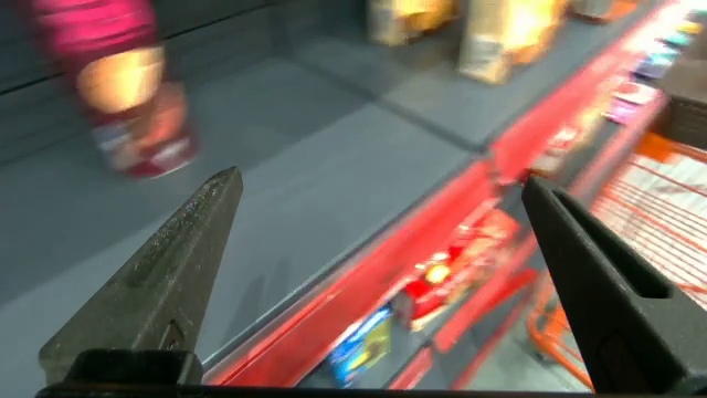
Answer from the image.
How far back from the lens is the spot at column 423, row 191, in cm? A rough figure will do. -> Looks like 27 centimeters.
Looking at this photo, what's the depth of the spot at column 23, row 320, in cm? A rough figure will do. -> The depth is 22 centimeters.
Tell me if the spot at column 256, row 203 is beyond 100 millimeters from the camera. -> yes
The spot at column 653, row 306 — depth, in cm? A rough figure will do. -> Roughly 8 centimeters.
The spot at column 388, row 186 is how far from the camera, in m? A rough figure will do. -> It's about 0.27 meters away.
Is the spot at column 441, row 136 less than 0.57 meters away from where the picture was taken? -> yes
